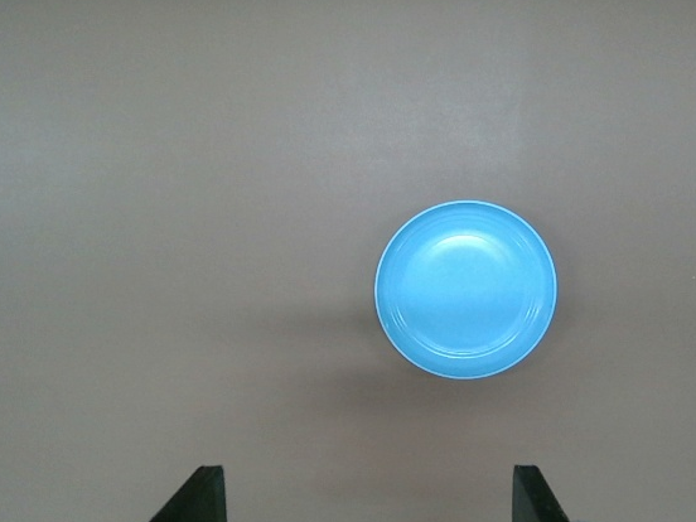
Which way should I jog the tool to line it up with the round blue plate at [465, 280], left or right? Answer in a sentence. To reach the round blue plate at [465, 280], the hand has to go right.
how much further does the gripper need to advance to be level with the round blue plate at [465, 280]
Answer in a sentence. The forward distance from the fingertips along the gripper's axis to the round blue plate at [465, 280] is 39.0 cm.
